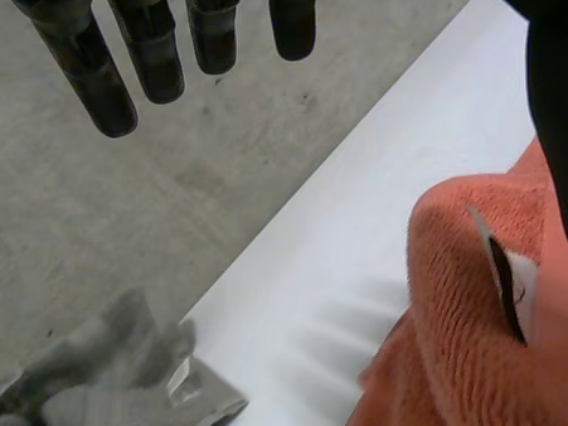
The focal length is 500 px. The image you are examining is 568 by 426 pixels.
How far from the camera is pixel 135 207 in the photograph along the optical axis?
585mm

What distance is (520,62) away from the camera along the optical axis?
0.404m

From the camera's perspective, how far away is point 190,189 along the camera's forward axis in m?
0.609

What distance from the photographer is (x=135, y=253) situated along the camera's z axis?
583mm

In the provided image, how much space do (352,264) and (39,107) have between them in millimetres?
401

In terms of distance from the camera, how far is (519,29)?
47.3 cm

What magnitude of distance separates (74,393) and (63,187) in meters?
0.245

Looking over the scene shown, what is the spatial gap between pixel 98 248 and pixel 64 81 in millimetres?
189

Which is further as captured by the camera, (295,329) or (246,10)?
(246,10)

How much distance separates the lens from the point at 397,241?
1.067ft

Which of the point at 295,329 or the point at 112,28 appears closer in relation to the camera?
the point at 295,329

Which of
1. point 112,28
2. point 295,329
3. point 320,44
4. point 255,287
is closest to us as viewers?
point 295,329

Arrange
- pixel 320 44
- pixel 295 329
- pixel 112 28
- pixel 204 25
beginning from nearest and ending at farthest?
1. pixel 204 25
2. pixel 295 329
3. pixel 112 28
4. pixel 320 44

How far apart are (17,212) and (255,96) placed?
0.307 m

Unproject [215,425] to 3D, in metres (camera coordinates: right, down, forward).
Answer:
(-0.044, 0.137, 0.314)

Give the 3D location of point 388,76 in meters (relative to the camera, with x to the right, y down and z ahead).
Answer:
(0.151, -0.196, 0.714)

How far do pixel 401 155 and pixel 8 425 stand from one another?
1.202 feet

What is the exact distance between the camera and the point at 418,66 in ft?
2.240

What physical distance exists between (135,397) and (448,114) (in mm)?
353

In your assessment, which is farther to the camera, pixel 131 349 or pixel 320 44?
pixel 320 44

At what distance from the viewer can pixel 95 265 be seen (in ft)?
1.860

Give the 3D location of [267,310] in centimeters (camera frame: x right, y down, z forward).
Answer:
(-1.3, 8.1, 40.6)

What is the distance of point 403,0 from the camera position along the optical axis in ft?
2.386
